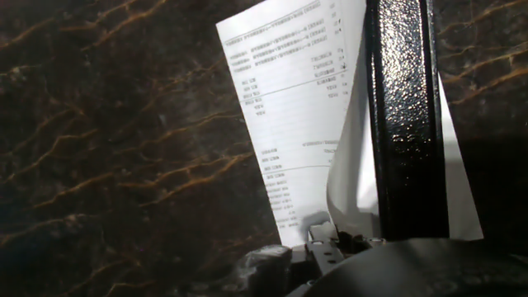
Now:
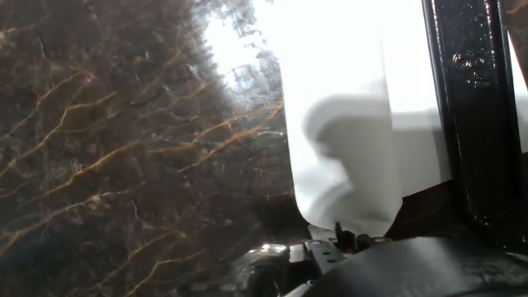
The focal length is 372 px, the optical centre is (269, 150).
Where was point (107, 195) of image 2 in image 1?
[81, 217]
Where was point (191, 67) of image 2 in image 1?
[161, 116]
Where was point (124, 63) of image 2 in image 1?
[107, 105]
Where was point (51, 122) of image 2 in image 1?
[45, 147]
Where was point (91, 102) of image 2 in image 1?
[78, 135]
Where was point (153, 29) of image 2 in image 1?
[133, 79]
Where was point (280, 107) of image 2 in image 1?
[234, 162]
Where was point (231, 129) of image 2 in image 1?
[189, 175]
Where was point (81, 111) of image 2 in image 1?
[68, 141]
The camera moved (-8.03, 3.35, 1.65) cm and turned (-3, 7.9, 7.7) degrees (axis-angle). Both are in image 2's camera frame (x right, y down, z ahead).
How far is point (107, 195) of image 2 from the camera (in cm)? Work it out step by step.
Same point in image 1: (81, 217)
Lens distortion: small
Corrected for the turn = (81, 217) rotated by (3, -7.9, -7.7) degrees = (24, 232)
Parallax in x = 24 − 107 = -83 px
Pixels from centre = 24 − 269 = -245 px
Depth = (focal length × move right − pixels from centre × move ahead) / parallax = (372 × (-8.03) − (-245) × 1.65) / (-83) = (-2987.16 − (-404.25)) / (-83) = -2582.91 / (-83) = 31.1 cm
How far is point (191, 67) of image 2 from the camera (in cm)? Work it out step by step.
Same point in image 1: (161, 116)
Lens distortion: small
Corrected for the turn = (161, 116) rotated by (3, -7.9, -7.7) degrees = (97, 113)
Parallax in x = 97 − 191 = -94 px
Pixels from centre = 97 − 269 = -172 px
Depth = (focal length × move right − pixels from centre × move ahead) / parallax = (372 × (-8.03) − (-172) × 1.65) / (-94) = (-2987.16 − (-283.8)) / (-94) = -2703.36 / (-94) = 28.8 cm
